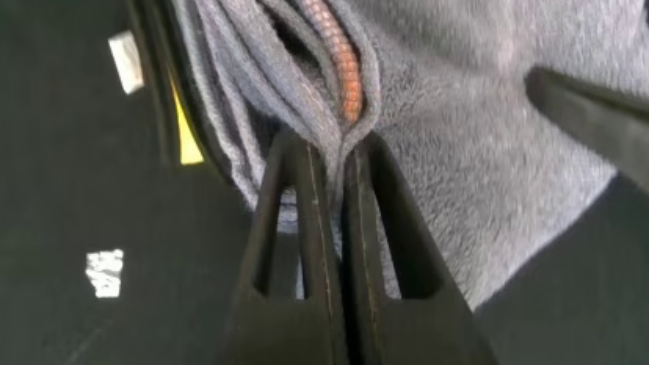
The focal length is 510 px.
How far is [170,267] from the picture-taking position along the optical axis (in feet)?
0.869

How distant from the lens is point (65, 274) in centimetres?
24.9

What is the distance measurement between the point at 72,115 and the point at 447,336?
20.9 centimetres

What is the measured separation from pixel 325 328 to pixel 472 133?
108 millimetres

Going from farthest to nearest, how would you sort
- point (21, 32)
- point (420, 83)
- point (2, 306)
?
point (2, 306), point (21, 32), point (420, 83)

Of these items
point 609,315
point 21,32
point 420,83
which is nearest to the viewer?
point 420,83

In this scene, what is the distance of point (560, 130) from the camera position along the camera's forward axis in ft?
0.559

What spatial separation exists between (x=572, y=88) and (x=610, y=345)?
0.298 m

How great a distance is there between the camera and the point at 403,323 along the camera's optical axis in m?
0.074

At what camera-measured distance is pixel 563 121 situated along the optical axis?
0.165 m

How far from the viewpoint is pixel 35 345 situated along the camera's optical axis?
0.258 m

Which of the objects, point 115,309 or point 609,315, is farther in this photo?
point 609,315

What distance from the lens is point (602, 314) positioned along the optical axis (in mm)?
371

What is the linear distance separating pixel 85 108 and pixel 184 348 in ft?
0.474

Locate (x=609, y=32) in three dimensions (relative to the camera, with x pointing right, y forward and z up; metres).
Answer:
(0.085, 0.158, 0.046)

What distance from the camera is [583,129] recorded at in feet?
0.539

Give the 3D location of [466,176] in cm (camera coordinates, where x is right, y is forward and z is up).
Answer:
(4.4, 16.2, 0.2)

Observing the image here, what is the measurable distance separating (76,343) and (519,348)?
0.282 metres

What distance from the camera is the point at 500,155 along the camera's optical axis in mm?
167

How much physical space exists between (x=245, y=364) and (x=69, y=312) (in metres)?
0.231

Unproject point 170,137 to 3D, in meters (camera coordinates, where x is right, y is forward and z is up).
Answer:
(-0.076, 0.242, 0.022)

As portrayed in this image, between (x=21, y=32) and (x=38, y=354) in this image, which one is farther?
(x=38, y=354)

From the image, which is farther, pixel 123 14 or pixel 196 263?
pixel 196 263
